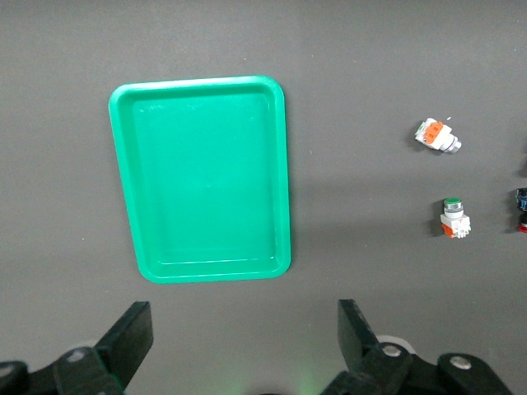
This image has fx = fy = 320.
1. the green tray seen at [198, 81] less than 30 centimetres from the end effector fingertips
no
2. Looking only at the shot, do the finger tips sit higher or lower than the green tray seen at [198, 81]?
lower
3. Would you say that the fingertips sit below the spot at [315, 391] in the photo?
no
